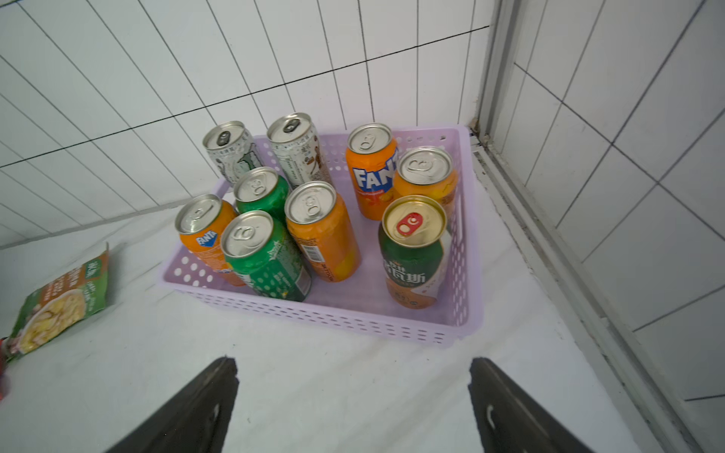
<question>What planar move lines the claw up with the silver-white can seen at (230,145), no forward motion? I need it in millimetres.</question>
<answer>left by 155 mm, up by 31 mm</answer>
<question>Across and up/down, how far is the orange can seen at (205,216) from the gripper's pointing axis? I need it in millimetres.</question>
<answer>left by 169 mm, down by 30 mm</answer>
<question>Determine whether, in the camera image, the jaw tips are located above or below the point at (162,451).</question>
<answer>above</answer>
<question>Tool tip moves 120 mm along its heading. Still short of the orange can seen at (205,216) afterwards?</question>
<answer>yes</answer>
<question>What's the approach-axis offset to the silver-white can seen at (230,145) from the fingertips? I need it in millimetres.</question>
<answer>~258 mm</answer>
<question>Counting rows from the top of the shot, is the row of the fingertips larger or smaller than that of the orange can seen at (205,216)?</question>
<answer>larger</answer>
